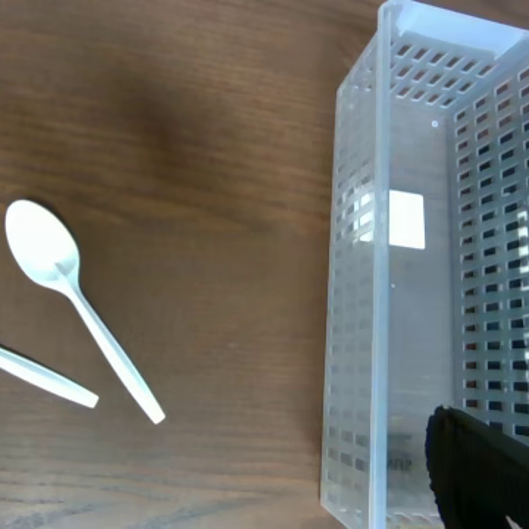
### What's the fingertip-to-target distance if the target is the white spoon @ column 41, row 243 in cm? Reply in plain English.
24.6 centimeters in a straight line.

